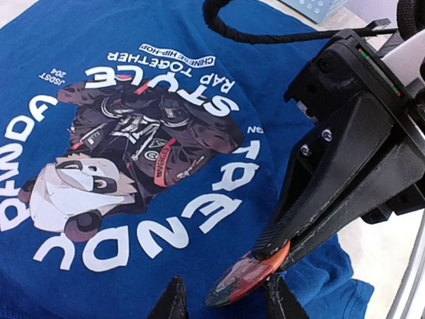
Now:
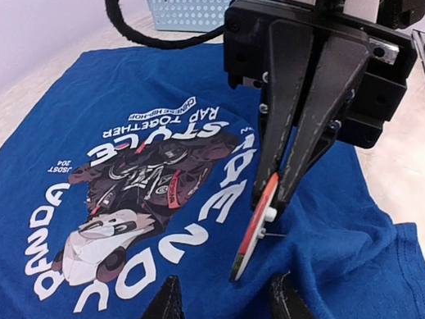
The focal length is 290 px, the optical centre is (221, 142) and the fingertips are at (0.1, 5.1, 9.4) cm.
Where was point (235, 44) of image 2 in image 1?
[314, 79]
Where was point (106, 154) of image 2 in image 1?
[105, 80]
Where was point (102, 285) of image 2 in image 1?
[69, 243]
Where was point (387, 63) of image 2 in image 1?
out of view
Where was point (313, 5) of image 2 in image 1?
[404, 86]
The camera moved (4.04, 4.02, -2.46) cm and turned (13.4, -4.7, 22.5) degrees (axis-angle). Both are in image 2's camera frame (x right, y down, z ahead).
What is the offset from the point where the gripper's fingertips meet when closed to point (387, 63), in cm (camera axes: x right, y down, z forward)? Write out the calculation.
Same point in image 1: out of view, so can't triangulate
Depth ~ 12.7 cm
Right of the camera ~ 8.4 cm
Down from the camera ~ -4.0 cm
Offset = (right, down, depth) - fingertips = (8.4, -4.0, 12.7) - (0.1, 5.1, 9.4) = (8.3, -9.1, 3.3) cm
If I closed now, would that point be between the fingertips? no
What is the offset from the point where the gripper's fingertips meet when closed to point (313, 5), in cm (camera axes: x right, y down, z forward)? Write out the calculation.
Same point in image 1: (404, 86)
Lens distortion: too large to triangulate
Depth ~ 13.4 cm
Right of the camera ~ 4.7 cm
Down from the camera ~ -7.1 cm
Offset = (right, down, depth) - fingertips = (4.7, -7.1, 13.4) - (0.1, 5.1, 9.4) = (4.6, -12.2, 4.0) cm
If I closed now, would that point be between the fingertips? no
